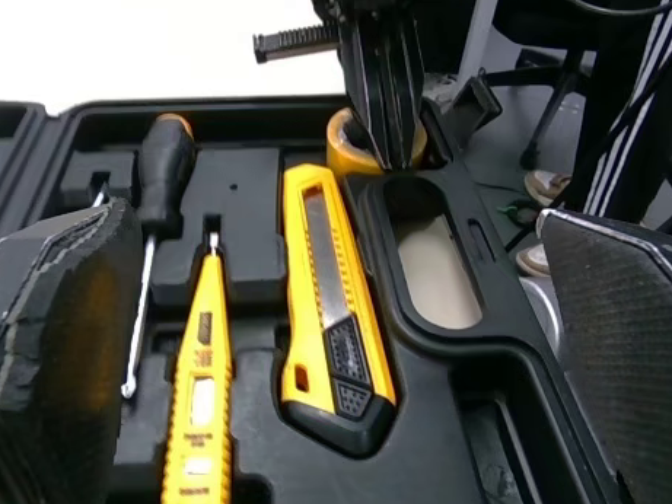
Q1. which one closer to camera, the point at (385,88) or the point at (114,417)?
A1. the point at (114,417)

Q2. What's the distance to the yellow tape roll at pixel (347,143) from the camera position? I need it in cm. Round it. Write numbers in words.
A2. twenty-seven centimetres

Q3. which is deeper the point at (155,299) or the point at (312,455)
A3. the point at (155,299)

Q4. Tell me if the point at (190,446) is nearer to the camera than 28 centimetres. Yes or no?
A4. yes

Q5. How far from the yellow tape roll at pixel (347,143) is the point at (585,472)? I need it in cm. Round it. Write numbers in words.
A5. seventeen centimetres

Q6. Distance of the point at (353,474) from the lens? I need it in cm. Round it. Write numbers in words.
A6. seventeen centimetres

Q7. Find the distance between the point at (190,446) and the point at (353,474). I need it in cm. Round it. Write numbers in words.
A7. five centimetres

